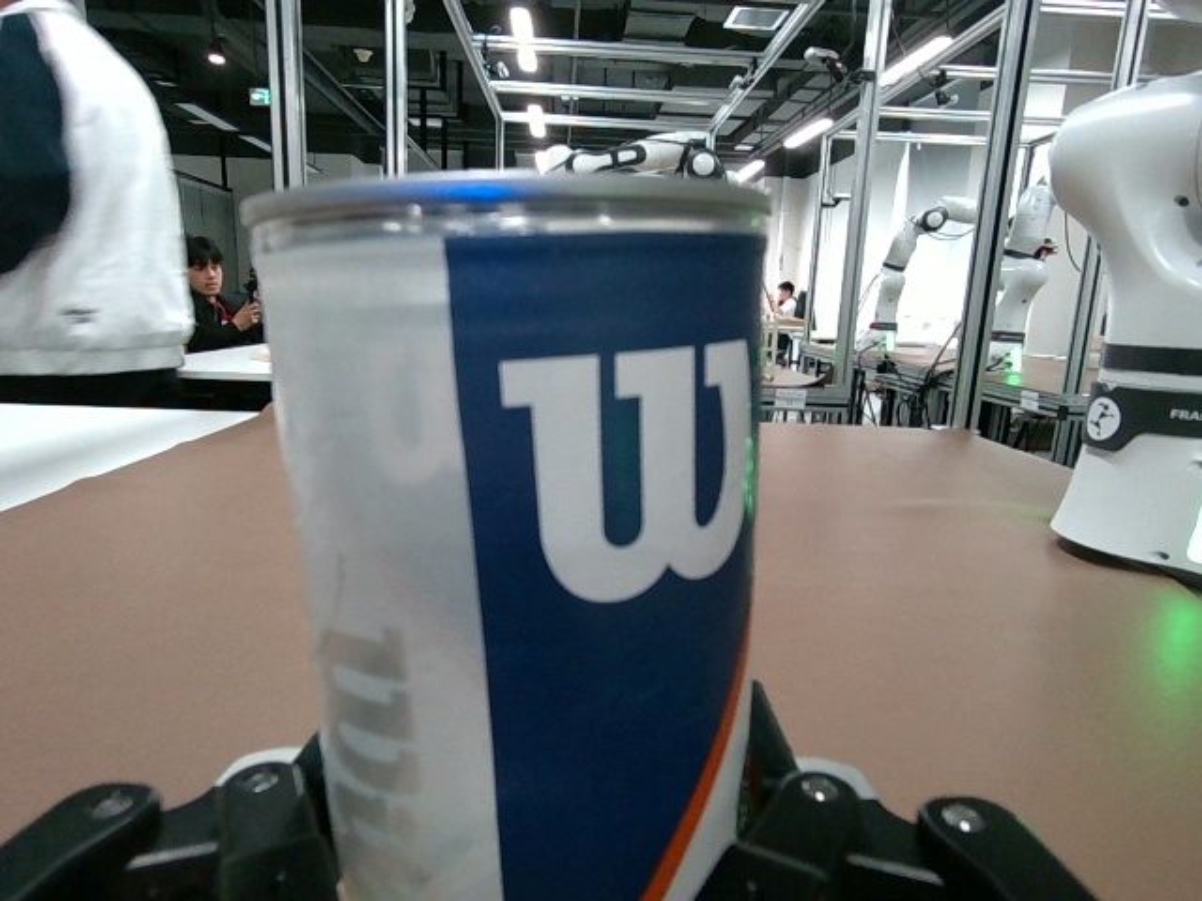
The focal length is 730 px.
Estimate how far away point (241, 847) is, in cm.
9.4
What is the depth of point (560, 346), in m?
0.084
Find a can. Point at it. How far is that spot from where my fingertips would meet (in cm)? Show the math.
Where the fingertips would meet: at (561, 733), depth ~ 16.4 cm
Can: at (515, 357), depth ~ 8.3 cm
Forward = object depth - fingertip depth = 8.3 - 16.4 = -8.1 cm
Right of the fingertips ~ 0.0 cm
Down from the fingertips ~ -7.4 cm
Straight-line distance = sqrt(forward**2 + right**2 + down**2) = sqrt((-8.1)**2 + 0.0**2 + (-7.4)**2) = 11.0 cm
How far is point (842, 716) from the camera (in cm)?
36.8
